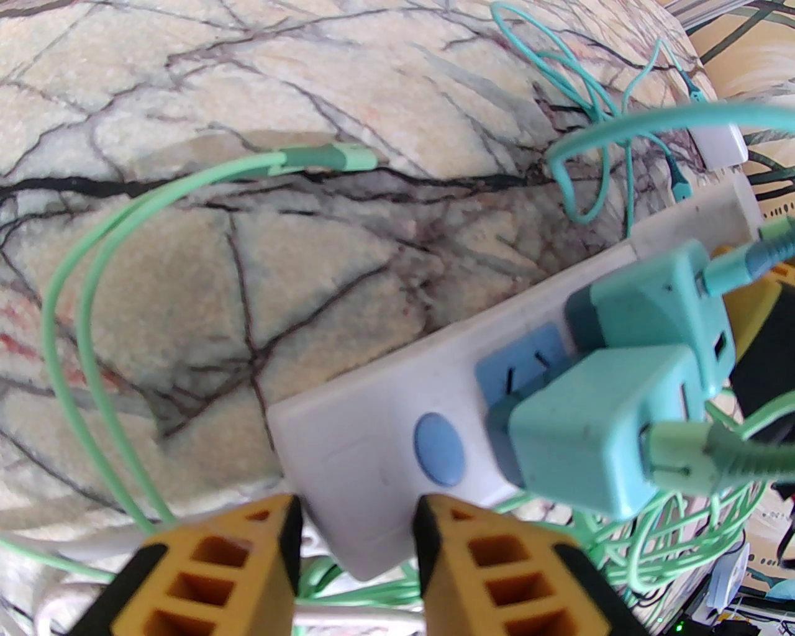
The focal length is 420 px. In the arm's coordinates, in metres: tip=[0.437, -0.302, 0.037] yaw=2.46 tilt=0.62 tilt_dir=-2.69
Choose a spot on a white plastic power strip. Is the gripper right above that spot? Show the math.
White plastic power strip: at (372, 404)
Spot straight below the gripper: (340, 497)
Error right in the image: about 0.008 m
Error up in the image: about 0.023 m
Image right, in the arm's axes = (cos(yaw), sin(yaw)) = (cos(2.46), sin(2.46)) = (-0.777, 0.630)
Image up, in the arm's axes = (-sin(yaw), cos(yaw)) = (-0.630, -0.777)
Move = error right * image right + error up * image up = 0.008 * (-0.777, 0.630) + 0.023 * (-0.630, -0.777) = (-0.021, -0.013) m
New position = tip + move = (0.437, -0.302) + (-0.021, -0.013) = (0.416, -0.315) m
Length of the move = sqrt((-0.021)^2 + (-0.013)^2) = 0.025 m
Lined up (within 0.02 m)? 0.025 >= 0.02, so no
